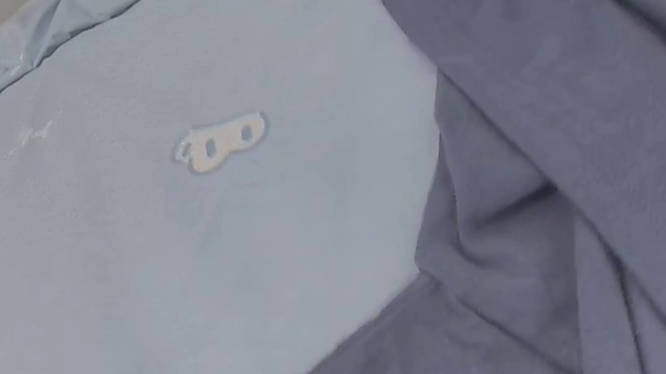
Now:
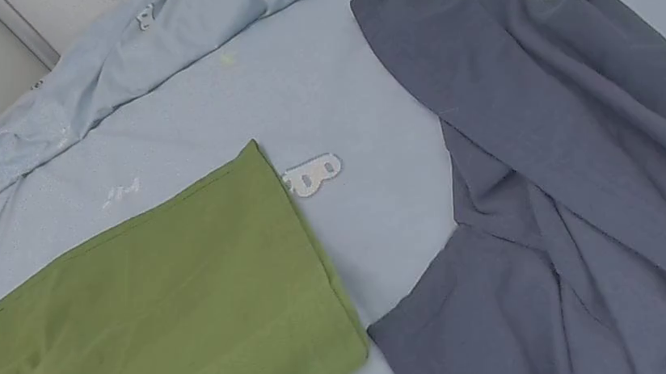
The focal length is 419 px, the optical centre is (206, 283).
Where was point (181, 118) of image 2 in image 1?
[122, 49]
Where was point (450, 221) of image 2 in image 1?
[407, 261]
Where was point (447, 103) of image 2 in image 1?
[455, 47]
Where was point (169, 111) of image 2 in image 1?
[115, 41]
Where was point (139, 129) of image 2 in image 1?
[81, 60]
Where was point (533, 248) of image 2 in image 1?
[554, 364]
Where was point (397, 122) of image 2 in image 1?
[370, 71]
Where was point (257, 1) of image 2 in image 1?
out of view
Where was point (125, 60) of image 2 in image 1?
out of view
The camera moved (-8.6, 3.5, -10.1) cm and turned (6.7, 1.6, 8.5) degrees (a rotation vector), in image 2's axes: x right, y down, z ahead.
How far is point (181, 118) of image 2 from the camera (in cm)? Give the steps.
Same point in image 1: (122, 49)
Lens distortion: too large to triangulate
Depth by eye ~ 47.3 cm
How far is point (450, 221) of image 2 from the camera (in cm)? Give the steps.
Same point in image 1: (407, 261)
Lens distortion: too large to triangulate
Depth by eye ~ 22.4 cm
